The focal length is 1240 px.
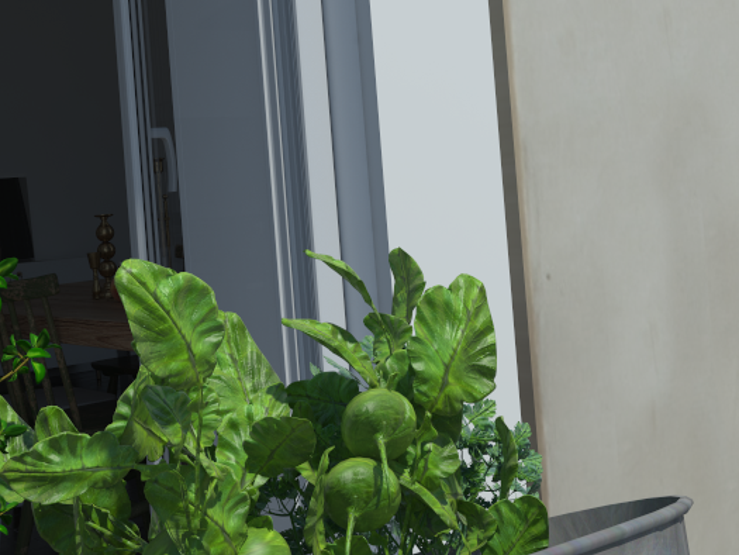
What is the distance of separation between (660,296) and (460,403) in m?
1.53

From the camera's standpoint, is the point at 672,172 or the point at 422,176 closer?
the point at 422,176

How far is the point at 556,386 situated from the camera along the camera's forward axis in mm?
1911

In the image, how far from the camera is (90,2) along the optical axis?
312 inches

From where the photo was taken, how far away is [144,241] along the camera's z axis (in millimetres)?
2357

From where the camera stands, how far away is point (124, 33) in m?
2.33

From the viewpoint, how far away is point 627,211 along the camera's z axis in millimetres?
2009

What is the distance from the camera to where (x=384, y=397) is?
56 centimetres

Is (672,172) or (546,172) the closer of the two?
(546,172)

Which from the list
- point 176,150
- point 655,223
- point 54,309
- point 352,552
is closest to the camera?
point 352,552

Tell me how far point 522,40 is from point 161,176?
493 inches

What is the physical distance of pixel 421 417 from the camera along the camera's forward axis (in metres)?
0.59

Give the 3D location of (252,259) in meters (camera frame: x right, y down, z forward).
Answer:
(-1.42, -0.23, 15.28)

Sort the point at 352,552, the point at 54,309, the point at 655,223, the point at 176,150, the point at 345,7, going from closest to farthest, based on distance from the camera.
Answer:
the point at 352,552
the point at 345,7
the point at 655,223
the point at 54,309
the point at 176,150

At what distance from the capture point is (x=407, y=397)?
0.59 m

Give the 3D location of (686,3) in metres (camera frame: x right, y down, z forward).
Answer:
(0.55, -0.47, 2.10)

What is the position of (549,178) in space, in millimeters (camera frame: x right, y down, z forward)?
(279, -154, 1905)

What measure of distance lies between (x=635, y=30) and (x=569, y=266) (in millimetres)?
426

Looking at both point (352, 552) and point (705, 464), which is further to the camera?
point (705, 464)

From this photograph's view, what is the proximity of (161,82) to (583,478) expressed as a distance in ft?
42.6

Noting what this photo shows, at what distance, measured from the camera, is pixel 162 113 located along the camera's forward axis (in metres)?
14.3

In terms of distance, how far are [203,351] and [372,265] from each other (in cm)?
141

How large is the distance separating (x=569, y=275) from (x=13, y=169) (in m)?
6.27
